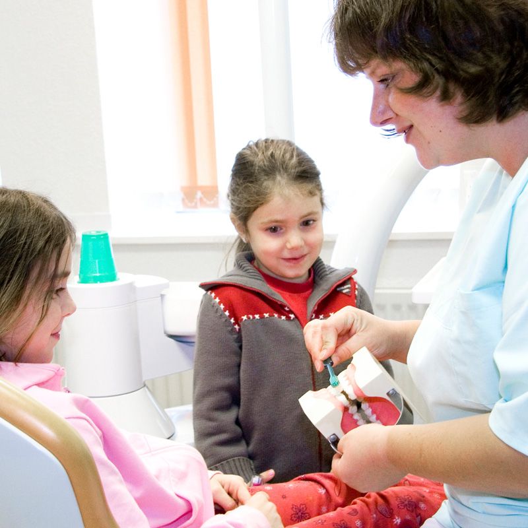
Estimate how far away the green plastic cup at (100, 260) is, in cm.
136.9
